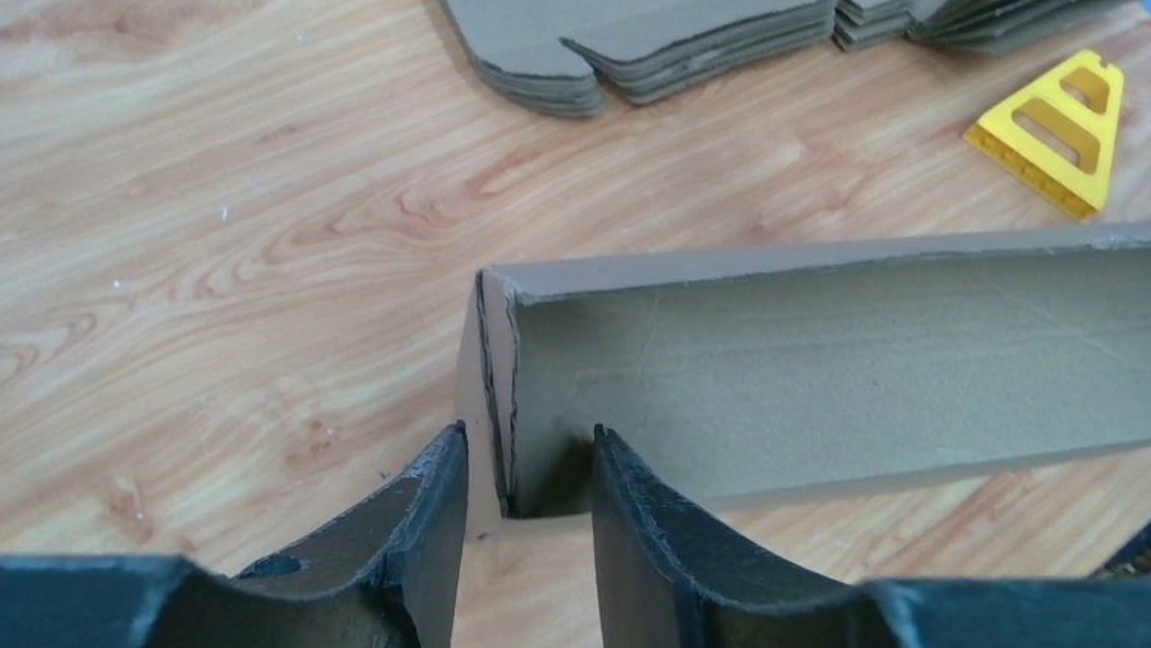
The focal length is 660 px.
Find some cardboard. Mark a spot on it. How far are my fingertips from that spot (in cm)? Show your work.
Where the fingertips would meet: at (530, 441), depth ≈ 14.9 cm
Cardboard: at (897, 361), depth ≈ 16.8 cm
Ahead = object depth - fingertip depth = 16.8 - 14.9 = 1.9 cm
Right of the fingertips ≈ 9.4 cm
Down from the fingertips ≈ -1.8 cm
Distance = sqrt(ahead^2 + right^2 + down^2) = sqrt(1.9^2 + 9.4^2 + (-1.8)^2) = 9.8 cm
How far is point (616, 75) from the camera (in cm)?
38.4
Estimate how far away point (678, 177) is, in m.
0.400
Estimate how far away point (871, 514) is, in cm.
34.9
